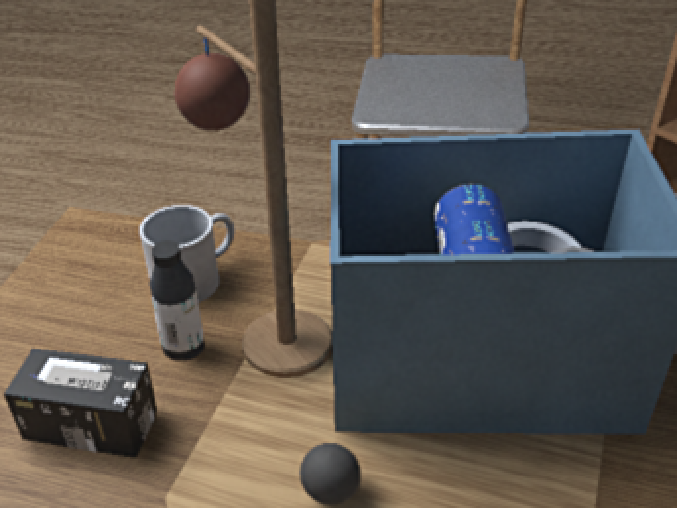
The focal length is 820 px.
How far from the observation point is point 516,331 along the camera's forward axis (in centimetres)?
74.5

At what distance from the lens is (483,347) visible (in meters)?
0.757

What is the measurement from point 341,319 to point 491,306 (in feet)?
0.422

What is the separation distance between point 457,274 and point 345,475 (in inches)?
8.03

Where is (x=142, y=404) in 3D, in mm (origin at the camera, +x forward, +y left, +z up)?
(810, 197, -151)

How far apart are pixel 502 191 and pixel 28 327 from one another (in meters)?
0.568

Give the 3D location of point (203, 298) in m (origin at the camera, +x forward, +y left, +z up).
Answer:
(0.993, 0.164, -0.054)

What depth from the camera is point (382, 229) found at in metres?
0.914

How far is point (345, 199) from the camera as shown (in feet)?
2.917

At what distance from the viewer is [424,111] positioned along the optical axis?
2185 millimetres

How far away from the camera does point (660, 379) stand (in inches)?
30.80

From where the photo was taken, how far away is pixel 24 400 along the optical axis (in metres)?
0.779

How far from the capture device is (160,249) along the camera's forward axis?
0.845 meters

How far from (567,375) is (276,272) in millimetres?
296
